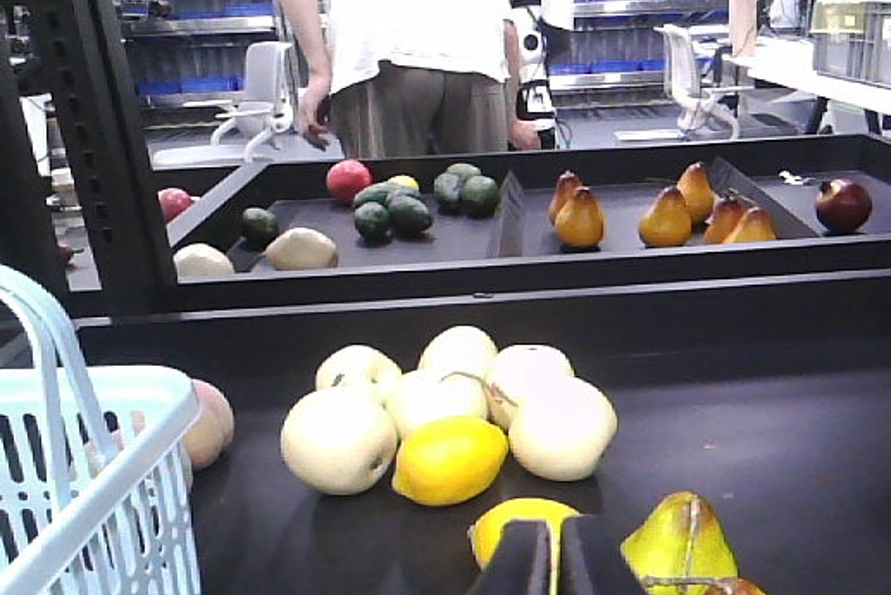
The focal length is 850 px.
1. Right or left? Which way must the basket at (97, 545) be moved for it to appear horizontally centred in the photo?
Right
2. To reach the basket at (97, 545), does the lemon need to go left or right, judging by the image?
Left
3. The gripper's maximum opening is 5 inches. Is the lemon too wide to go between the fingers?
No
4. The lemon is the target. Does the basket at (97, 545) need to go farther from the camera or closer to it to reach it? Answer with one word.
Farther
